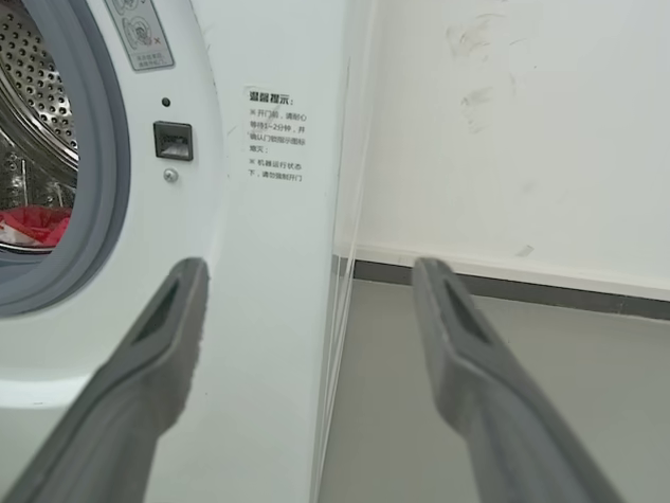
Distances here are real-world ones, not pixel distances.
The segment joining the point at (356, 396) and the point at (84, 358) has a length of 46.3 centimeters.
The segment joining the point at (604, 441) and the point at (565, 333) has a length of 23.7 centimeters.
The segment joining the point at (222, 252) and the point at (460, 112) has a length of 64.5 centimeters.
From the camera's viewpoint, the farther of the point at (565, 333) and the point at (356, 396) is the point at (565, 333).
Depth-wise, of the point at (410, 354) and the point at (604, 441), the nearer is the point at (604, 441).
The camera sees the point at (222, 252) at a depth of 31.3 centimeters.
